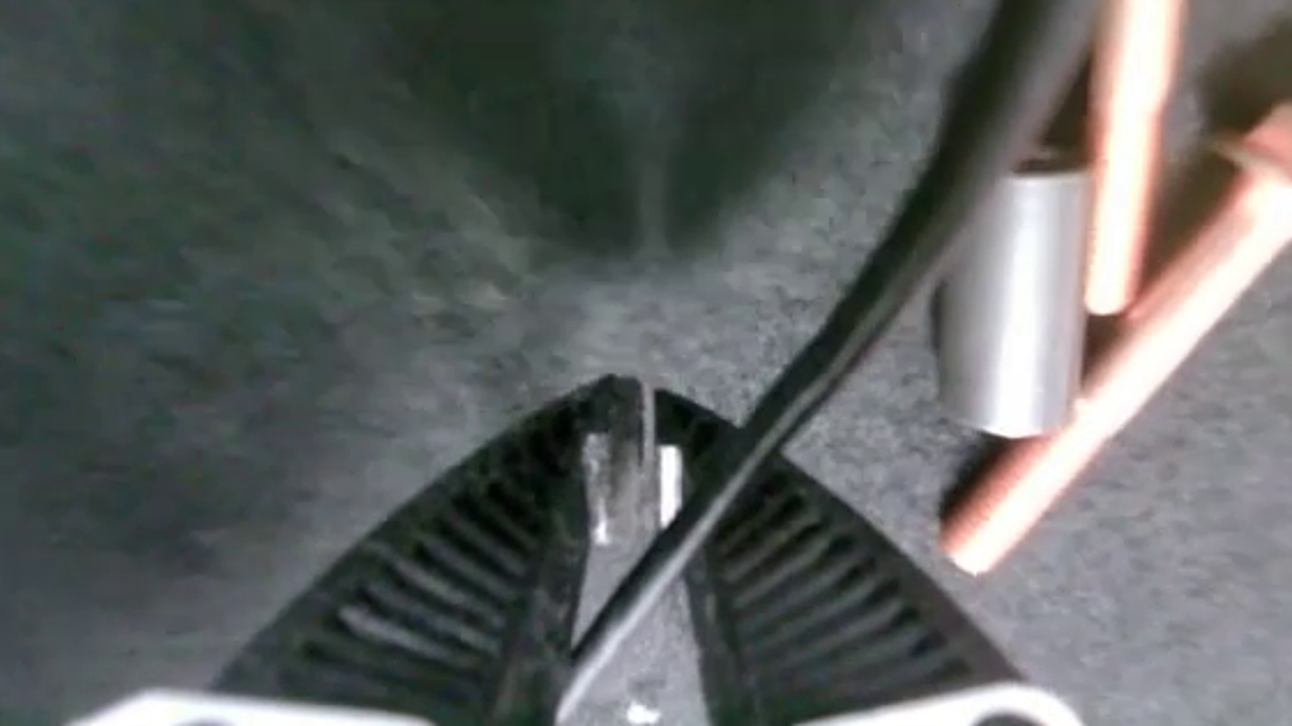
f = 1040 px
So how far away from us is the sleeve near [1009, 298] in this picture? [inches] 4.9 inches
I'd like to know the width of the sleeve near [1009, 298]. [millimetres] 18 millimetres
